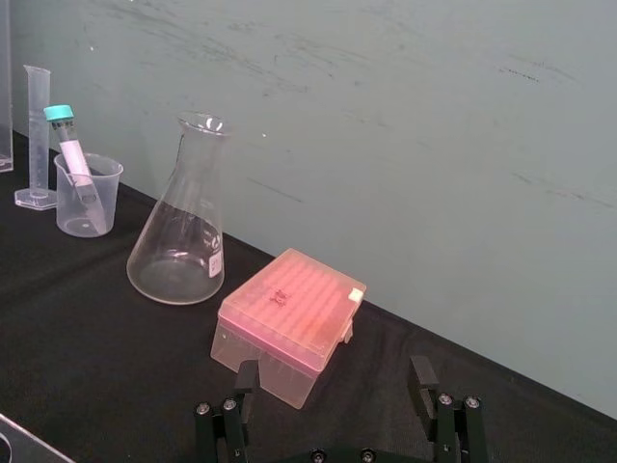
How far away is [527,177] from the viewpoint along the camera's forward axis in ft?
1.815

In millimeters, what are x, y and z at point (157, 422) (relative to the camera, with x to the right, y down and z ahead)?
(-95, 115, 232)

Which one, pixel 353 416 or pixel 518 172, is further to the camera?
pixel 518 172

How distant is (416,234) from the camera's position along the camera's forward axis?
25.09 inches

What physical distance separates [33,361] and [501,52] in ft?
2.021

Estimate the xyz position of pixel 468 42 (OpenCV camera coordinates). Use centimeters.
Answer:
(21.8, -27.2, 52.6)

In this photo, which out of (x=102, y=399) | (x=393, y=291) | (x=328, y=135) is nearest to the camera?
(x=102, y=399)

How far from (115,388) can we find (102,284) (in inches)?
4.25

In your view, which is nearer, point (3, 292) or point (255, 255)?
point (3, 292)

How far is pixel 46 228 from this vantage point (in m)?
0.358

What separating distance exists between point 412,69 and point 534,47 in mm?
160

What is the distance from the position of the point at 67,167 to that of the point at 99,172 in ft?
0.114

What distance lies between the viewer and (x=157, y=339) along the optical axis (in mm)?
288

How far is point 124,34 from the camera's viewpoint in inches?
27.73

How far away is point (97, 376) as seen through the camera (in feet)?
0.806

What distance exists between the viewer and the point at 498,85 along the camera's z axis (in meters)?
0.529

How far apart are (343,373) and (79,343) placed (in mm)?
201

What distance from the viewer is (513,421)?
0.334 meters

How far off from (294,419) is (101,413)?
12.3 centimetres

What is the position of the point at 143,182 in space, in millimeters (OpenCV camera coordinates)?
(-360, -117, 805)

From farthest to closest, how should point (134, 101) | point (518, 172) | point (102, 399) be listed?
1. point (134, 101)
2. point (518, 172)
3. point (102, 399)

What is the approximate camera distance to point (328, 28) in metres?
0.581

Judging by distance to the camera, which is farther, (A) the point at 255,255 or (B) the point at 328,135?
(B) the point at 328,135
